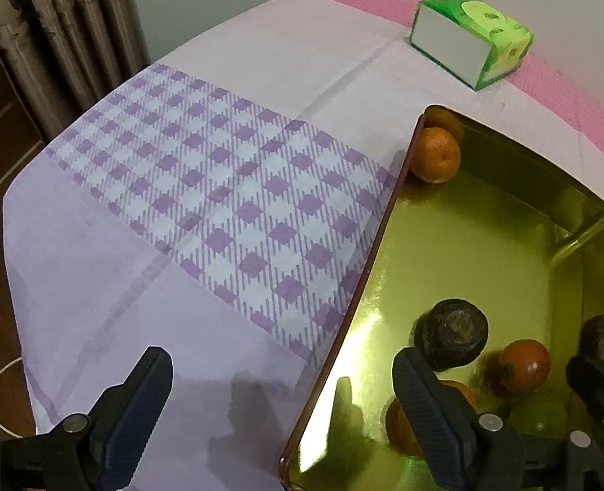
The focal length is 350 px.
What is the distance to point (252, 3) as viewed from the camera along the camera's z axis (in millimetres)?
613

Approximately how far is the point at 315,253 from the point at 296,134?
97 mm

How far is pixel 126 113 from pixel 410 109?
9.48 inches

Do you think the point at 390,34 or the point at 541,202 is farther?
the point at 390,34

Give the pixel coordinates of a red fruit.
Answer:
(523,366)

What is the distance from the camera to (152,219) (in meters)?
0.21

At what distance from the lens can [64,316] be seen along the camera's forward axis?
0.562ft

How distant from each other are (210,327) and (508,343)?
0.18m

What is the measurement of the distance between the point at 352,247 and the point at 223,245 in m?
0.08

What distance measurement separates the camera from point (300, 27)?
331 millimetres

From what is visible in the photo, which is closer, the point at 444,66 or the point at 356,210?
the point at 356,210

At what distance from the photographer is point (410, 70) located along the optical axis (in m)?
0.31

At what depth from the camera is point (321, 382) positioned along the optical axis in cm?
12.4

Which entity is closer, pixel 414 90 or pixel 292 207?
pixel 292 207

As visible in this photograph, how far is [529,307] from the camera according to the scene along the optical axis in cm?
19.4

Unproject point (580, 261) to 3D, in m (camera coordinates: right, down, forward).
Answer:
(0.226, 0.009, 0.215)

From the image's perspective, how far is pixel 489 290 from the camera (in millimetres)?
198

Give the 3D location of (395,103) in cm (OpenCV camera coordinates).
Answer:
(8.1, -12.2, 27.5)

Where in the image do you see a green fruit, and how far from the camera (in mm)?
(539, 413), 136 mm
